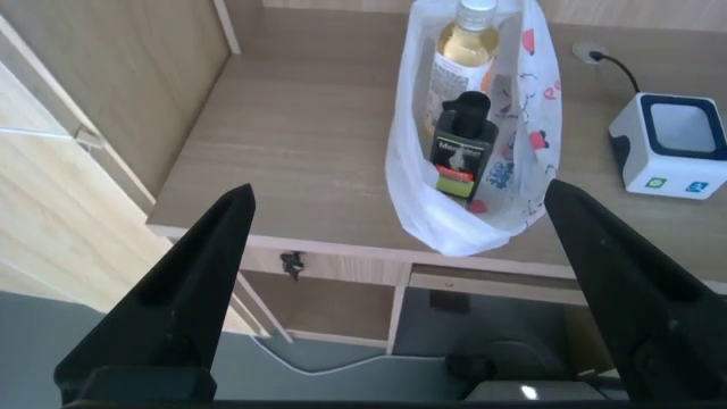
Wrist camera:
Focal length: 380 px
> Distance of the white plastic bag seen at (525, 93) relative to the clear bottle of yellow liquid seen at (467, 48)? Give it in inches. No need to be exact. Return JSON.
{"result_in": 5}
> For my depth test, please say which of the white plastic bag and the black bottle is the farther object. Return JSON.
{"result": "white plastic bag"}
